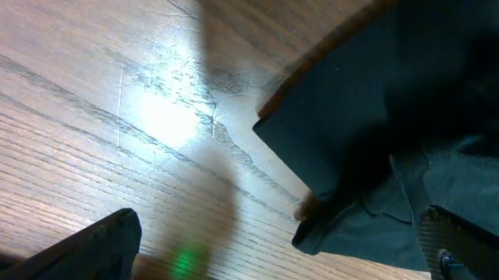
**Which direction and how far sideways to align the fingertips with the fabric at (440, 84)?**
9.2 cm right, roughly.

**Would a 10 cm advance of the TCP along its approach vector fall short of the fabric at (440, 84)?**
no

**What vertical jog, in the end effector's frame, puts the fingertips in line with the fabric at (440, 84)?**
I'd say 1.8 cm up.

